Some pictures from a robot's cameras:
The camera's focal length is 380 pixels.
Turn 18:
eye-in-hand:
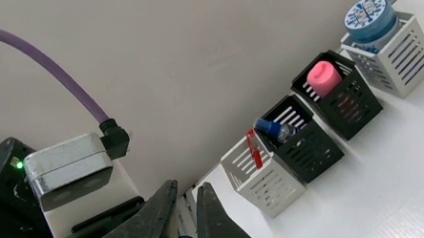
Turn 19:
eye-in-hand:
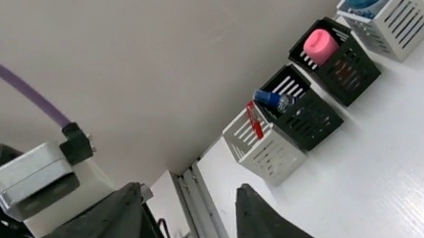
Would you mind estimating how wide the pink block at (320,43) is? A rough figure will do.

4 cm.

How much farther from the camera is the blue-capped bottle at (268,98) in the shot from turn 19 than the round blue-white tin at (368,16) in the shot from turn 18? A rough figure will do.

8 cm.

